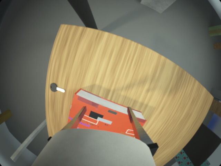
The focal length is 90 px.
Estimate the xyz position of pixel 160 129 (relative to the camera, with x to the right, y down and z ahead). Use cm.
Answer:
(15.6, 14.4, 20.4)

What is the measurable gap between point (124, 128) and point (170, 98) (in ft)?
0.458

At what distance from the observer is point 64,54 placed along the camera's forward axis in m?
0.157

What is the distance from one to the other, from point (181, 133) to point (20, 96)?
249.3 cm

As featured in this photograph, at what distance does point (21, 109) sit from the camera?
1.201 m

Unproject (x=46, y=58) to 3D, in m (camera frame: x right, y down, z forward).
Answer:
(-0.950, -0.363, 0.984)

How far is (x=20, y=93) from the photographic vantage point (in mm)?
1105

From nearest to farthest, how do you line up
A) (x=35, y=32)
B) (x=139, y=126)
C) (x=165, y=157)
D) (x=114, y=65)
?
(x=139, y=126), (x=114, y=65), (x=165, y=157), (x=35, y=32)

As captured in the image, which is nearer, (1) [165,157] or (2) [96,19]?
(1) [165,157]

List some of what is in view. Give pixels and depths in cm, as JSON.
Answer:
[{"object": "key", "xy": [55, 87], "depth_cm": 17.0}, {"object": "book", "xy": [103, 114], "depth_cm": 14.7}]

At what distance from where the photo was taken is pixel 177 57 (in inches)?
39.10

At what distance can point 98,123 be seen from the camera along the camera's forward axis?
0.152 metres

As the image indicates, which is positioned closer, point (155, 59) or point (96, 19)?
point (155, 59)

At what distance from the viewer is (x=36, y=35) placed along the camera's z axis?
34.97 inches

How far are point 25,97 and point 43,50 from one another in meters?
1.115

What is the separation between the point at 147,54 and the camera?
15.9 centimetres

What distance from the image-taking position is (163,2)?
0.592 meters

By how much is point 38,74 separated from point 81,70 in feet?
4.665
